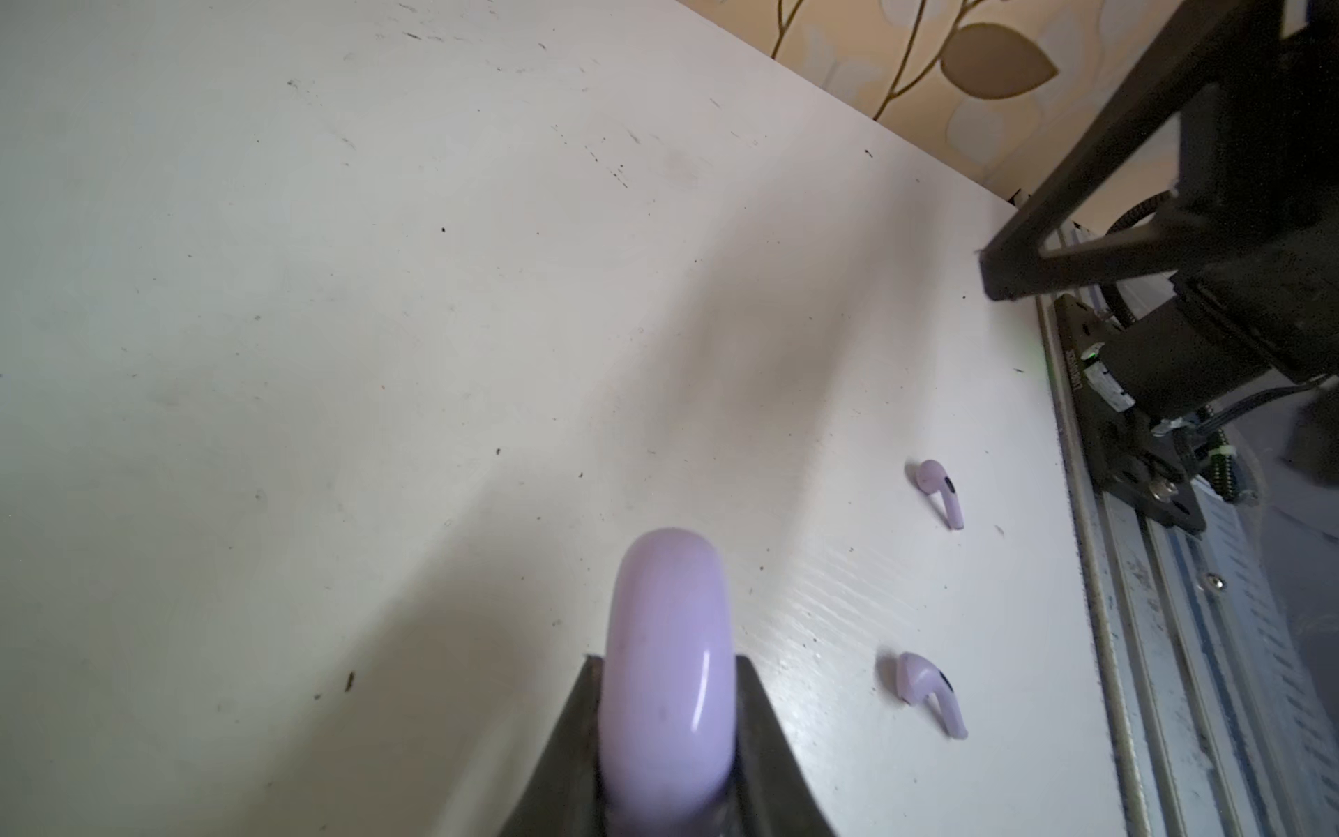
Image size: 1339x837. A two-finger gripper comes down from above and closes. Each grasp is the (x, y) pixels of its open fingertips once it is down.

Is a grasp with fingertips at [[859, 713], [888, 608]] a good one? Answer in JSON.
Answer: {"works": false, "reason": "slips"}

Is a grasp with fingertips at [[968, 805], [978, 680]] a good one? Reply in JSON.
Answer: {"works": false, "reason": "slips"}

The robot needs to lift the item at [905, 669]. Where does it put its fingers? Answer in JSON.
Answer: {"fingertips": [[882, 767], [943, 628]]}

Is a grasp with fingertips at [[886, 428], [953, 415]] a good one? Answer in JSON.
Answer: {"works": false, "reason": "misses"}

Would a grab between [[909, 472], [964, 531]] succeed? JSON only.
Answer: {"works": false, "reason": "slips"}

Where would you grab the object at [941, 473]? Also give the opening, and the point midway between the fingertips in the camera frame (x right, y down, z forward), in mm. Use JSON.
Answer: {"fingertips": [[902, 504], [962, 492]], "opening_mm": 43, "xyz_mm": [131, 38, 232]}

